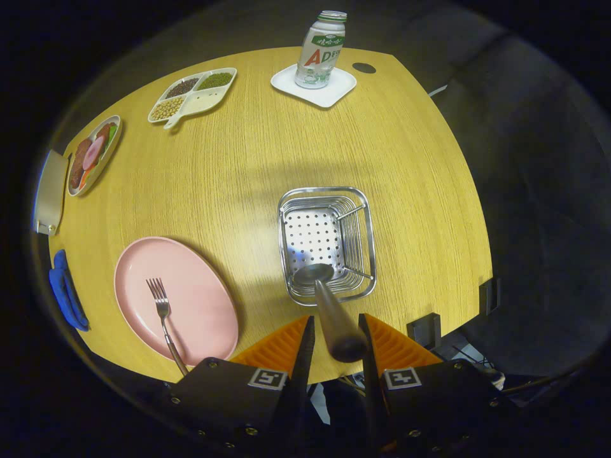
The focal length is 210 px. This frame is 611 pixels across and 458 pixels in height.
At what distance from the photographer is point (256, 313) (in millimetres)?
241

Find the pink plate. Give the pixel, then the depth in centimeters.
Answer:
(195, 280), 22.7 centimeters

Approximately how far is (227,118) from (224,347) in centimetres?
37.9

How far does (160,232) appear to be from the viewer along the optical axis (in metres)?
0.242

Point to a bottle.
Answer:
(321,49)

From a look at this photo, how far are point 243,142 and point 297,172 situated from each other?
0.331 ft

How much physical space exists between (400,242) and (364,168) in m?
0.133

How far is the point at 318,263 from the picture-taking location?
9.95 inches

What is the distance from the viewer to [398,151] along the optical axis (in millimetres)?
293

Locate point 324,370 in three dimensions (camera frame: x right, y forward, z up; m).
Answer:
(0.018, 0.236, -0.235)

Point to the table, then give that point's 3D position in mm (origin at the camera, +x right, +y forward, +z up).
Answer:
(259,152), at (-68, 272, 122)

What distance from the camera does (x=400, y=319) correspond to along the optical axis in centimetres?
25.6

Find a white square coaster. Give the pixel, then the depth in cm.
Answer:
(335, 89), 30.1 cm

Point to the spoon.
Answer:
[330,304]

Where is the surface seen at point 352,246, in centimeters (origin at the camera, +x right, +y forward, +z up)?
(6.0, 25.9, -2.5)

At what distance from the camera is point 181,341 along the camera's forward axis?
0.214 metres

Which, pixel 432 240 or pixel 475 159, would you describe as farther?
pixel 475 159

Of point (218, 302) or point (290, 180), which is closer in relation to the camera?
point (218, 302)

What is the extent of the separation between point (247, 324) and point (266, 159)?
0.820 ft

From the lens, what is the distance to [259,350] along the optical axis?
9.1 centimetres

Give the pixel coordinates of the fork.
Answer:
[162,315]

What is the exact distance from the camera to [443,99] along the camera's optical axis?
49.3 cm

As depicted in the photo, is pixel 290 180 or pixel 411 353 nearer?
pixel 411 353
